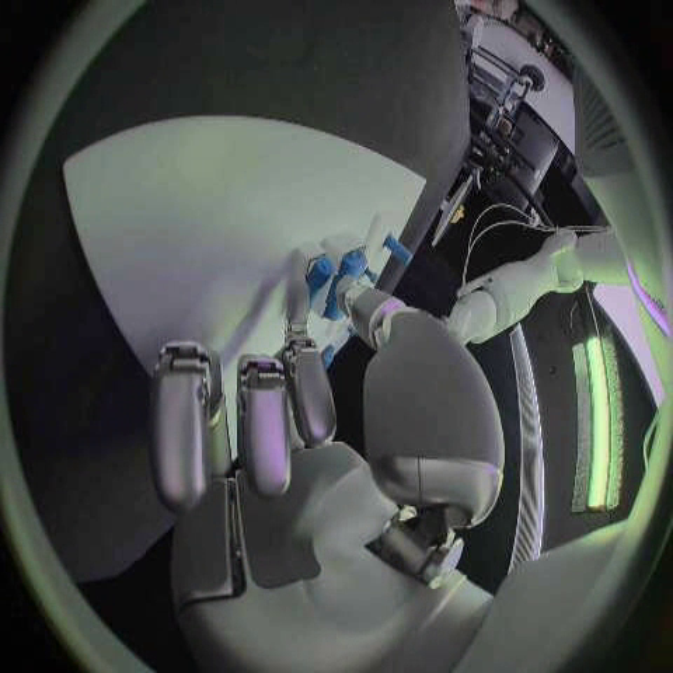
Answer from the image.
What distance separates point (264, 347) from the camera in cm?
17.3
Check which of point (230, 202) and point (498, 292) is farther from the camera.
point (498, 292)
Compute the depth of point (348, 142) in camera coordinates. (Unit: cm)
10.2
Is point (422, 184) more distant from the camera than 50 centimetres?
No.
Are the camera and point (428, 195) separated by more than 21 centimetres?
Yes.
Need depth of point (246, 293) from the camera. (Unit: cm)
11.6
